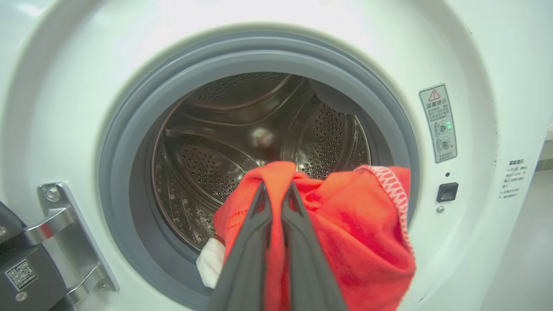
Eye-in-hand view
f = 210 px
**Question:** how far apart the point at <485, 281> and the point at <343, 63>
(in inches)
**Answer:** 14.5

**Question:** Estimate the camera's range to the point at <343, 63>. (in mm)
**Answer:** 179

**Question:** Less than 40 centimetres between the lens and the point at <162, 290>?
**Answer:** Yes.

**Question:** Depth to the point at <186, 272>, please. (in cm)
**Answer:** 28.5

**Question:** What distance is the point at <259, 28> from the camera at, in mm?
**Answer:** 168

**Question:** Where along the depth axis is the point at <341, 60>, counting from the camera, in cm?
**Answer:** 17.8

